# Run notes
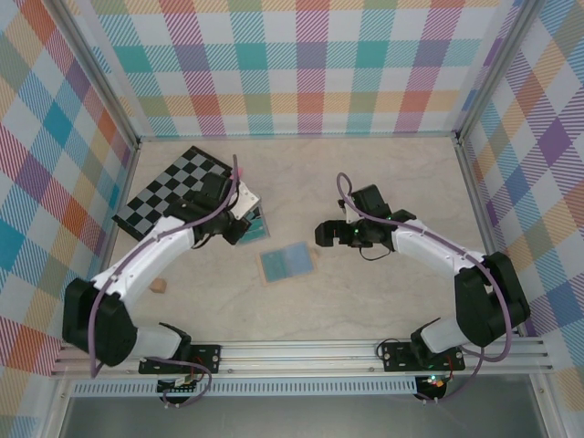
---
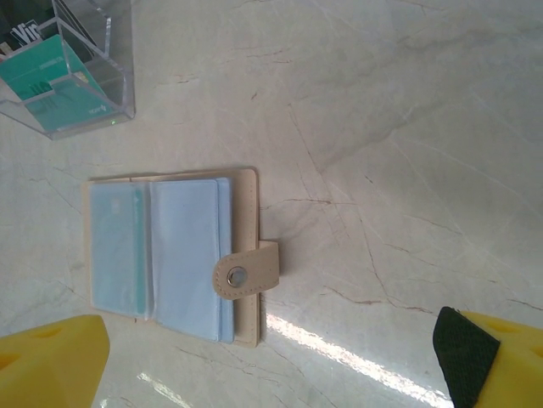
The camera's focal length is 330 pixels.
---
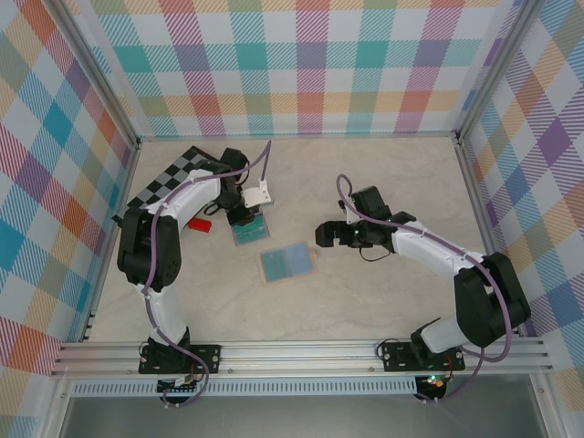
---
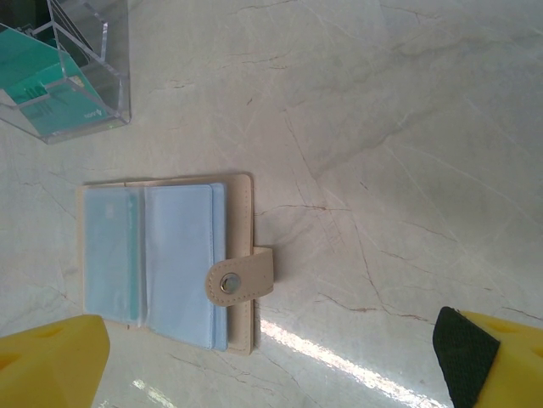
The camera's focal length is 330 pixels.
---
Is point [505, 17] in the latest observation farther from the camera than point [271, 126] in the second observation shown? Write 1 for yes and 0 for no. 0
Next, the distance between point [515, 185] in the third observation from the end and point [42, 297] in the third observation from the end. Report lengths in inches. 14.2
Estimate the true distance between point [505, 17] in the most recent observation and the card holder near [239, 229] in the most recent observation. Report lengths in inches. 6.2
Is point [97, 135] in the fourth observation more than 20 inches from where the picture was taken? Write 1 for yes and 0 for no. 0
